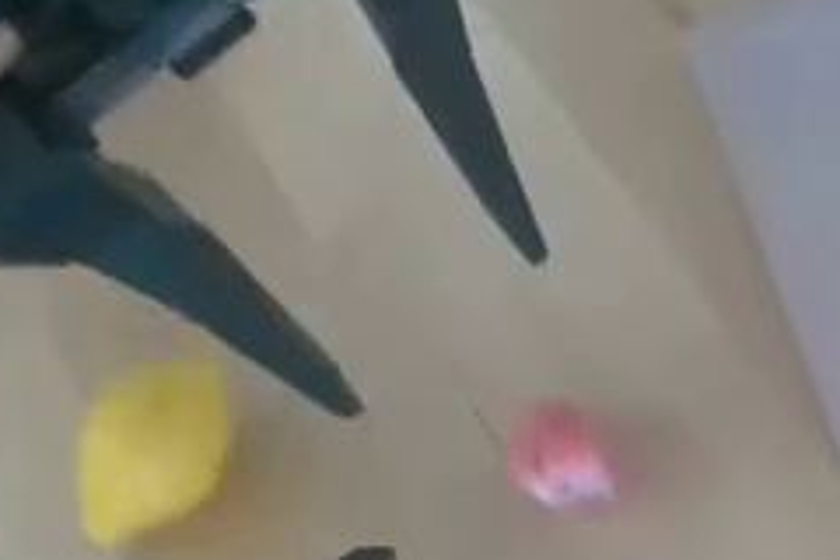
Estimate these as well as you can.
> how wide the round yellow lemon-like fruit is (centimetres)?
4.3 centimetres
